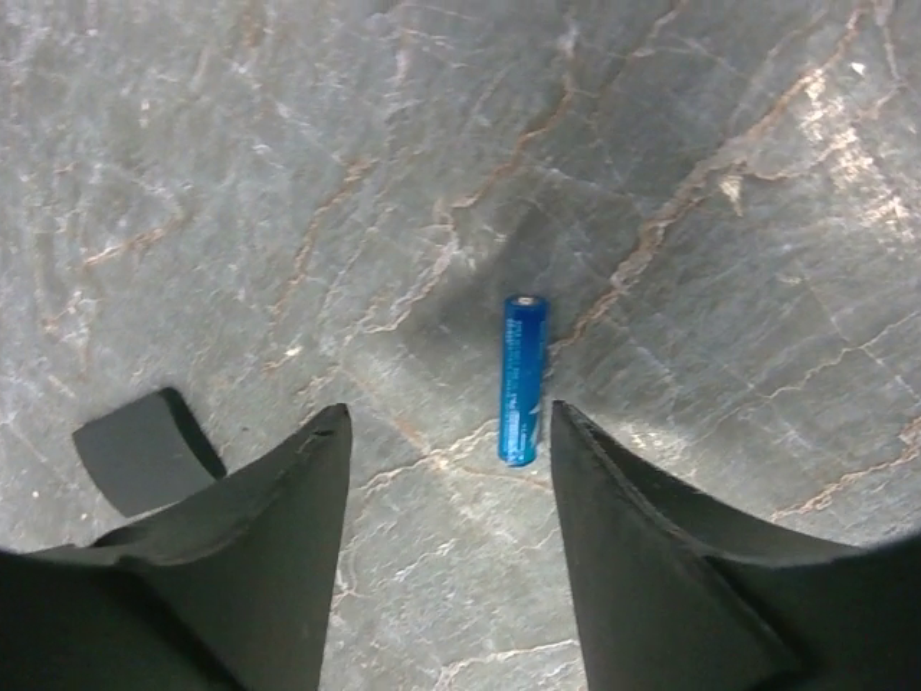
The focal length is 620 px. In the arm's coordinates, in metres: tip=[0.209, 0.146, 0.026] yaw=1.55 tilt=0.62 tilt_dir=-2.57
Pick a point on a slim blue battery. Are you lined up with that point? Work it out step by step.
Slim blue battery: at (520, 377)
Going straight down, the gripper lands at: (476, 386)
Gap right in the image ≈ 0.014 m
Gap up in the image ≈ 0.009 m
Image right, in the arm's axes = (cos(yaw), sin(yaw)) = (cos(1.55), sin(1.55)) = (0.021, 1.000)
Image up, in the arm's axes = (-sin(yaw), cos(yaw)) = (-1.000, 0.021)
Move = gap right · image right + gap up · image up = 0.014 · (0.021, 1.000) + 0.009 · (-1.000, 0.021) = (-0.009, 0.014) m
Goal = tip + move = (0.209, 0.146) + (-0.009, 0.014) = (0.200, 0.160) m
Length of the move = √((-0.009)² + 0.014²) = 0.017 m
Lined up (within 0.02 m)? 0.017 < 0.02, so yes
